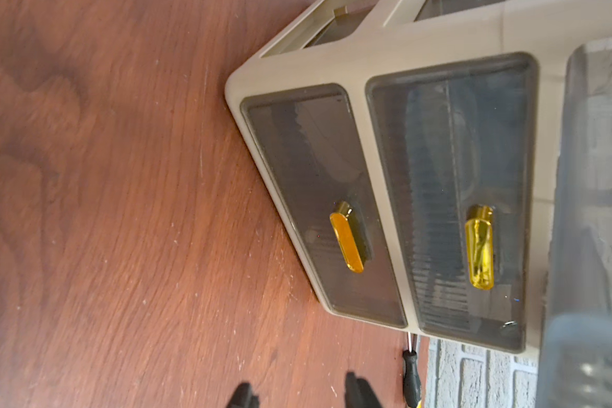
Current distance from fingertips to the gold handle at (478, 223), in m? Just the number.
0.117
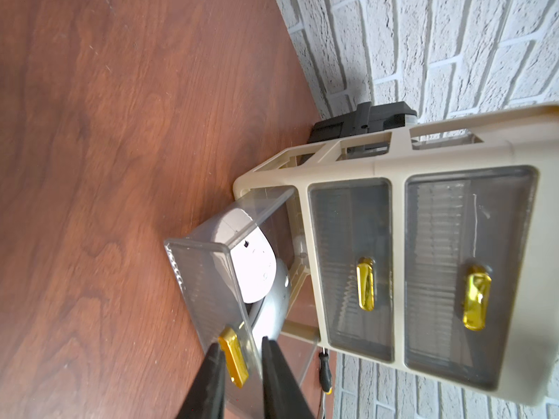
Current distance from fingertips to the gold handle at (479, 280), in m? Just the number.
0.189
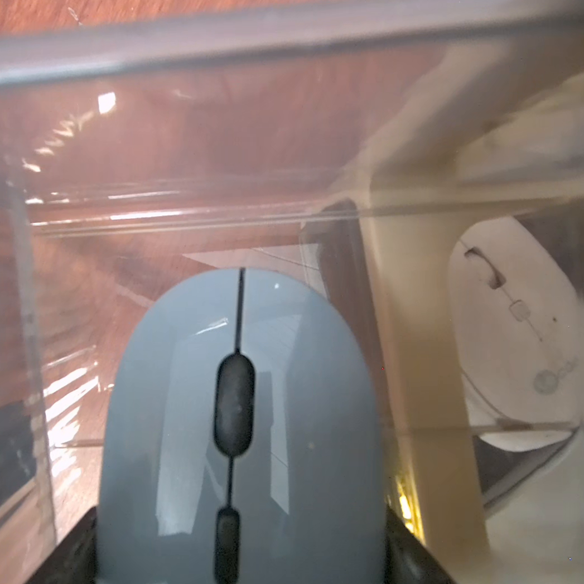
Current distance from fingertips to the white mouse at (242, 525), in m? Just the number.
0.024
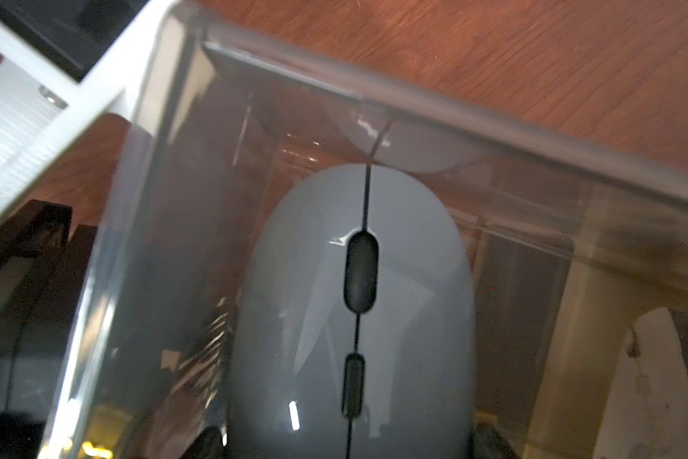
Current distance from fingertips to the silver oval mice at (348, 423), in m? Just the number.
0.022
